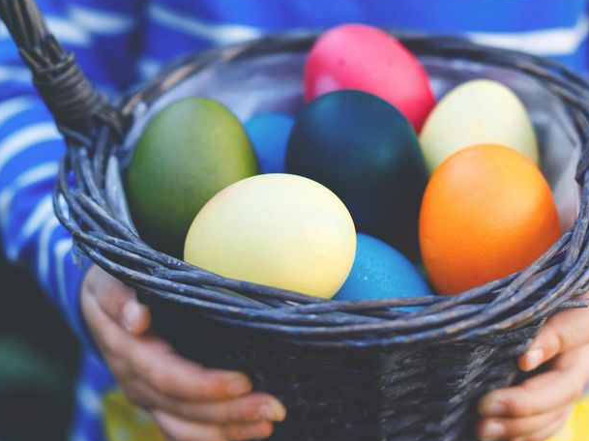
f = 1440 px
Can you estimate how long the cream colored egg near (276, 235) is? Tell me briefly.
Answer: Approximately 5 cm.
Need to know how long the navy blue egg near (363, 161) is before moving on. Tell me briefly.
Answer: Roughly 6 cm at its longest.
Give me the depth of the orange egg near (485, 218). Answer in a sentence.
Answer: It's 47 cm away.
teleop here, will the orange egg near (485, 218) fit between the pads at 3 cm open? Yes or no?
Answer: no
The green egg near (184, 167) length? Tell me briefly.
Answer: Around 5 cm, longest side.
